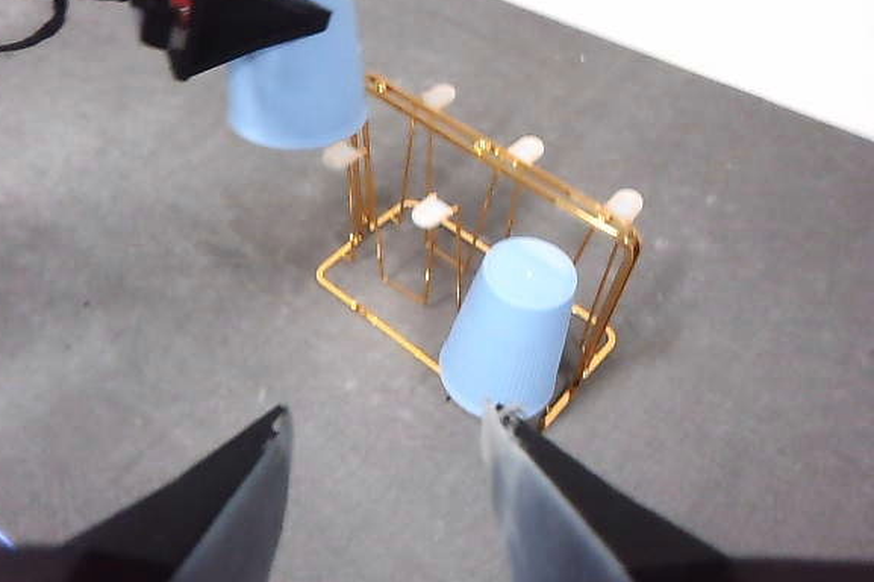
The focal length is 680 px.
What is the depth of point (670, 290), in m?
0.584
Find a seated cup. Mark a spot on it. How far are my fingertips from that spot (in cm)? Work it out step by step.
Where the fingertips would meet: at (406, 454), depth ≈ 12.3 cm
Seated cup: at (511, 331), depth ≈ 40.3 cm
Forward = object depth − fingertip depth = 40.3 − 12.3 = 28.0 cm
Right of the fingertips ≈ 6.4 cm
Down from the fingertips ≈ -0.5 cm
Straight-line distance = √(forward² + right² + down²) = √(28.0² + 6.4² + (-0.5)²) = 28.7 cm
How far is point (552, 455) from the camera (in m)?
0.109
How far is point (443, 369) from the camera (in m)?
0.474
